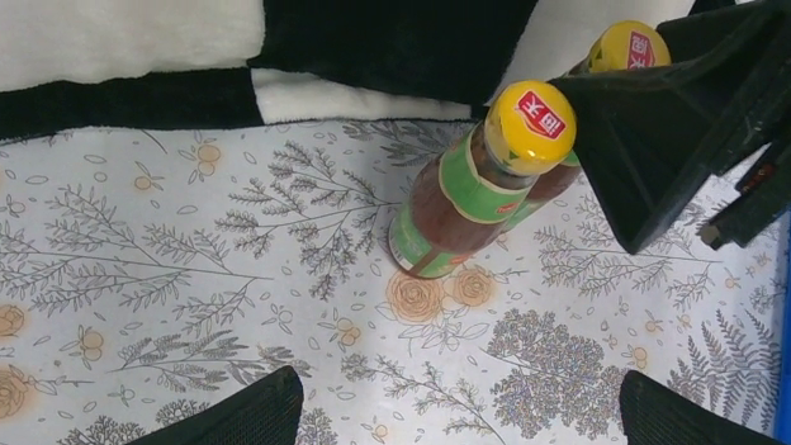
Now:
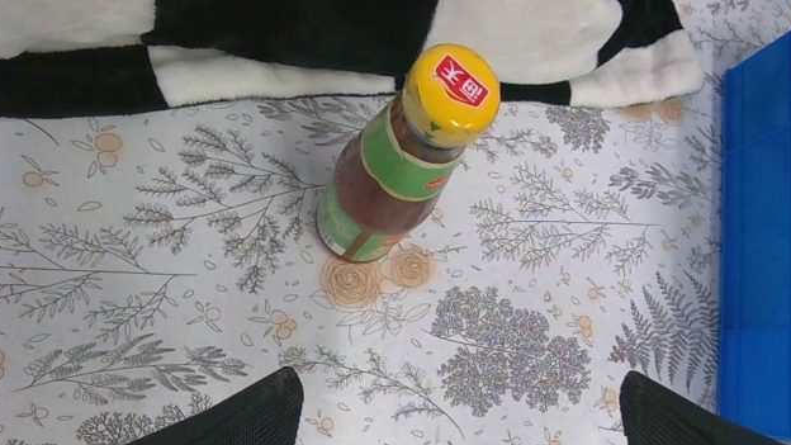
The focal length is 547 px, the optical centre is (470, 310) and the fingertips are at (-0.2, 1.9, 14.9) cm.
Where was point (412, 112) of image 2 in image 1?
[493, 141]
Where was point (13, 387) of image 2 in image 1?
[107, 368]
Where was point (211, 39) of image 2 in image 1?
[307, 64]
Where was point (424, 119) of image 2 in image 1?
[503, 148]
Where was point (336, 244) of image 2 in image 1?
[405, 259]
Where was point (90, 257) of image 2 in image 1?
[183, 256]
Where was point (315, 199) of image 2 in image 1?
[387, 216]
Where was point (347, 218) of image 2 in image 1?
[419, 236]
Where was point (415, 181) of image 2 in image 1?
[487, 205]
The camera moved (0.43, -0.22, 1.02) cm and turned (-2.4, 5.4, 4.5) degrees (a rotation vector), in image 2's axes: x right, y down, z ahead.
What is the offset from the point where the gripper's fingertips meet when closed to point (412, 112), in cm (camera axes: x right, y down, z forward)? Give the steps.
Same point in image 1: (493, 141)
Lens distortion: small
Corrected for the turn = (493, 141) rotated by (2.4, -5.4, -4.5) degrees = (427, 116)
Shift in x = 427 − 412 = 15 px
Pixels from centre = 427 − 470 = -43 px
Depth = (focal length × move right − pixels from centre × move ahead) ÷ shift = (547 × 0.43 − (-43) × 1.02) ÷ 15 = (235.21 − (-43.86)) ÷ 15 = 279.07 ÷ 15 = 18.6 cm
Right of the camera = (x − centre x) × depth ÷ focal length = (412 − 470) × 18.6 ÷ 547 = -2.0 cm
Down from the camera = (y − centre y) × depth ÷ focal length = (112 − 310) × 18.6 ÷ 547 = -6.7 cm
From the fingertips = (right, down, depth) − fingertips = (-2.0, -6.7, 18.6) − (-0.2, 1.9, 14.9) = (-1.8, -8.6, 3.7) cm
Between the fingers? no
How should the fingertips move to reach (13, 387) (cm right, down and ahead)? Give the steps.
Same point in image 1: (107, 368)
Lens distortion: small, but the parallax is too slight for a reliable depth
Estimated depth ≈ 27.9 cm
Right of the camera ≈ -23.7 cm
Down from the camera ≈ 4.0 cm
From the fingertips = (right, down, depth) − fingertips = (-23.7, 4.0, 27.9) − (-0.2, 1.9, 14.9) = (-23.5, 2.1, 13.0) cm
Between the fingers? no
